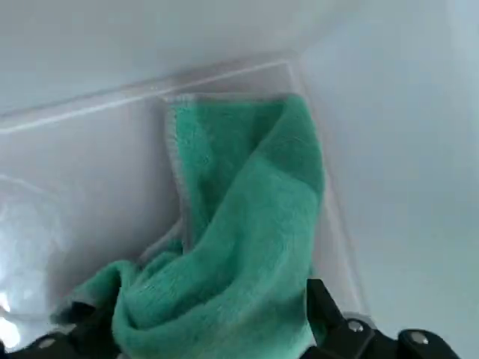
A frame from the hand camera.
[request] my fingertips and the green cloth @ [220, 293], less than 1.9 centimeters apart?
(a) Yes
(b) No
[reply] (b)
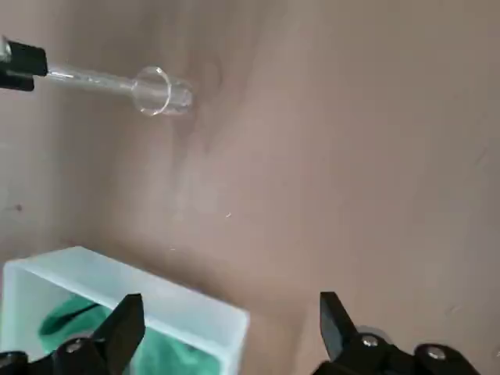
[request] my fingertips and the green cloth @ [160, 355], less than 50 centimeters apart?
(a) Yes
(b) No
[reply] (a)
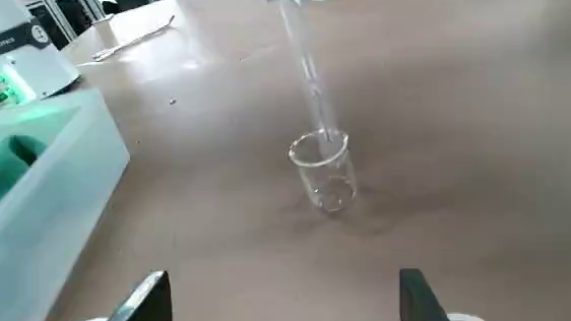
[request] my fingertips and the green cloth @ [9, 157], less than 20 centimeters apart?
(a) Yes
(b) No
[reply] (b)
